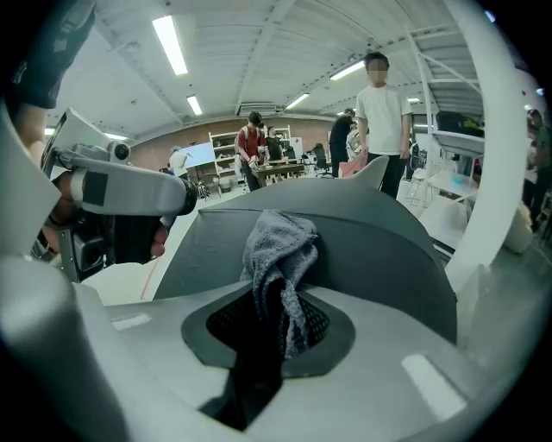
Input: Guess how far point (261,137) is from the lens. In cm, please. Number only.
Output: 192.6
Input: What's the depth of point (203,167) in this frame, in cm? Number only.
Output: 435.4
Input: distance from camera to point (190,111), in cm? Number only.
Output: 313.7
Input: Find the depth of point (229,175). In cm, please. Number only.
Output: 476.0
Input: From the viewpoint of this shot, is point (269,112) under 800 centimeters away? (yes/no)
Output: yes
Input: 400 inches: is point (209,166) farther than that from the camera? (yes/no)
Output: no
